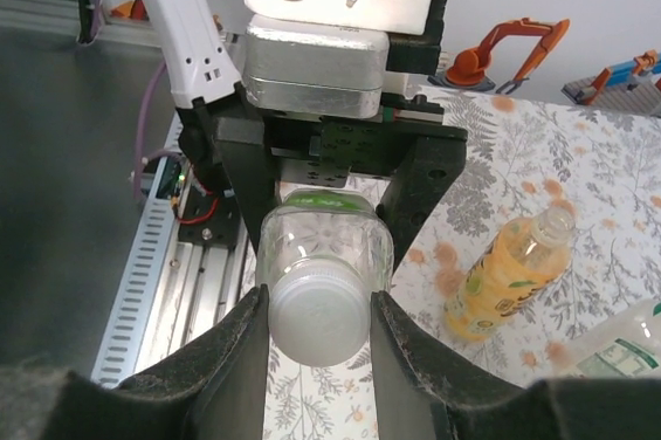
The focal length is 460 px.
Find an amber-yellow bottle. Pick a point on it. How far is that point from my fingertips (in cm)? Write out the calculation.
Where the fingertips would meet: at (322, 299), depth ≈ 14.9 cm
Amber-yellow bottle: at (527, 256), depth ≈ 38.4 cm
Ahead = object depth − fingertip depth = 38.4 − 14.9 = 23.5 cm
Right of the fingertips ≈ 16.9 cm
Down from the fingertips ≈ -0.5 cm
Distance = √(ahead² + right² + down²) = √(23.5² + 16.9² + (-0.5)²) = 29.0 cm
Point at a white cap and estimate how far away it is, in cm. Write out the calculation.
Position in the image: (318, 313)
Opposite edges: (319, 259), (319, 366)
Size in pixels = 366 − 259 = 107 px
Actual size ≈ 3.6 cm
Distance = focal length × actual size / size in pixels = 460 × 3.6 / 107 = 15.5 cm
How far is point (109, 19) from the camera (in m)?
0.754
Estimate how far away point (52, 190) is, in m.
0.570
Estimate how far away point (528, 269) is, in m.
0.386
